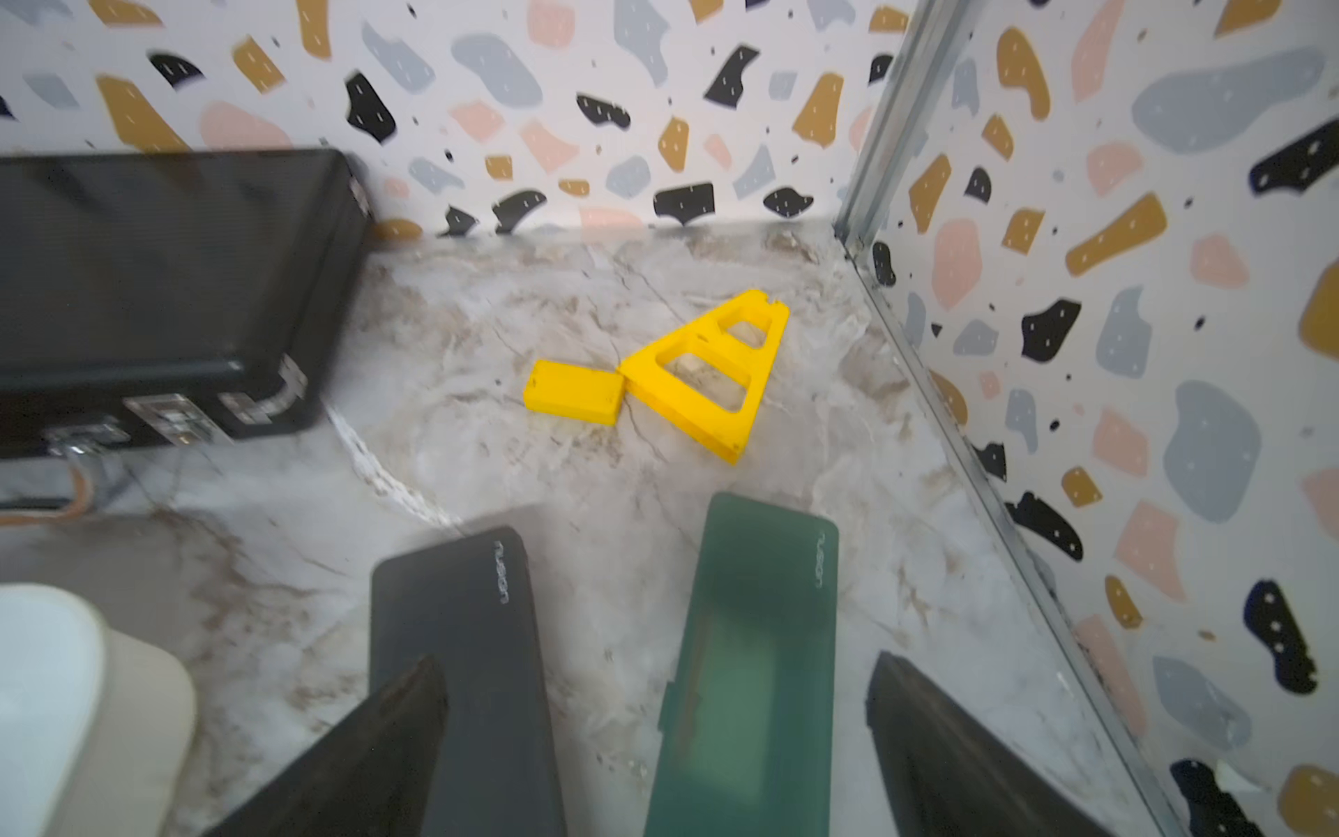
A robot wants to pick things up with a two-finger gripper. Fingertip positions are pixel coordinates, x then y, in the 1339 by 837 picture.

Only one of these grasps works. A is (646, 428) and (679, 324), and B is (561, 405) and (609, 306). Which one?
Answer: A

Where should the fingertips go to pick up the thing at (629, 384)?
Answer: [[666, 330], [789, 357]]

